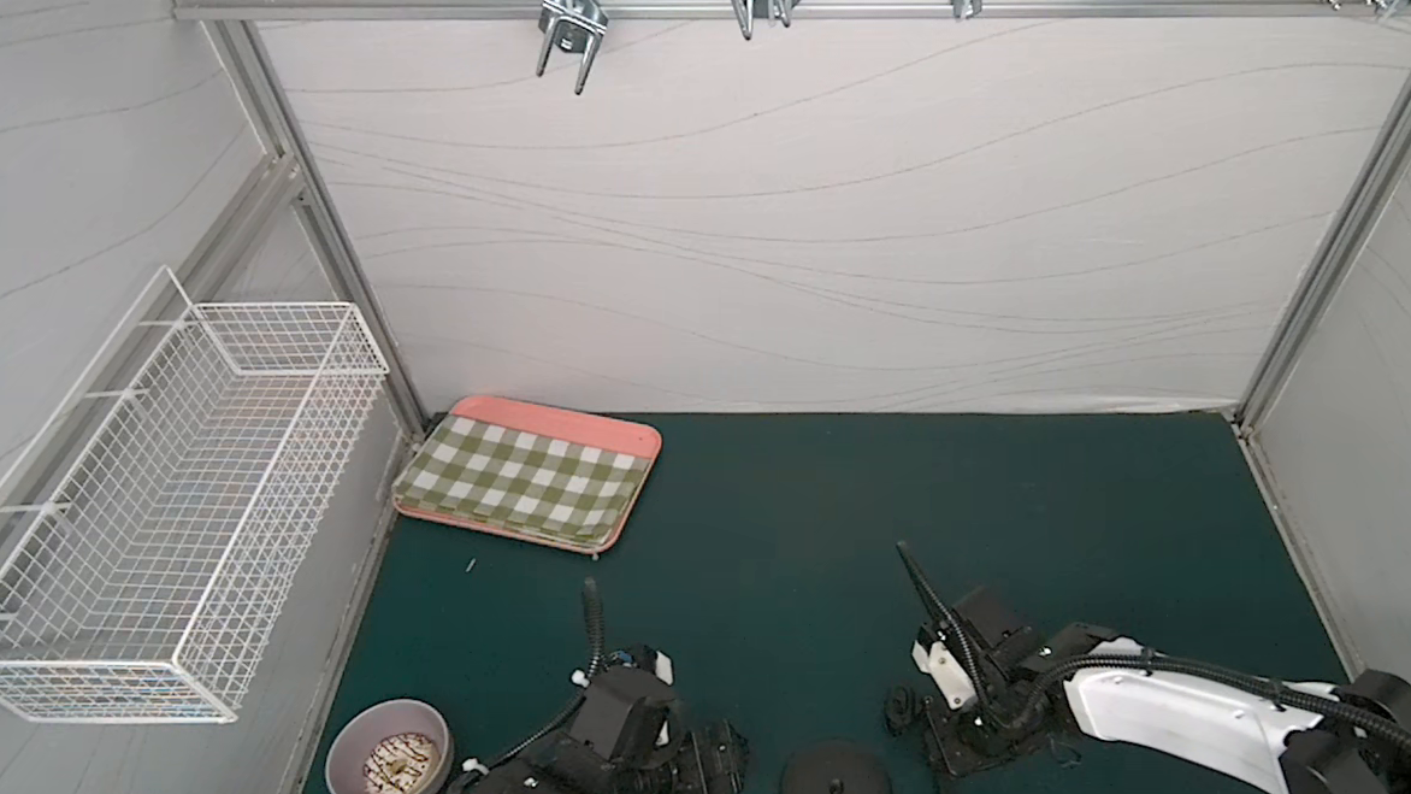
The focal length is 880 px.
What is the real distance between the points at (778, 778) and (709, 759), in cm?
15.4
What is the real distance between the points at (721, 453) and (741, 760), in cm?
49.9
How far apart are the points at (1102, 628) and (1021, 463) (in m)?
0.55
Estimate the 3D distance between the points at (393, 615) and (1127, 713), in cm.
83.1
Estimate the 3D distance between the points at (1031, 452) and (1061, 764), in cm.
56.8
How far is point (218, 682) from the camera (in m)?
0.59
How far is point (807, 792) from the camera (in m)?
0.89
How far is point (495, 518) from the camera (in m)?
1.12
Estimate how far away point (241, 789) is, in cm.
88.2
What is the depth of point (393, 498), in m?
1.13
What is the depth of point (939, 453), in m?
1.21
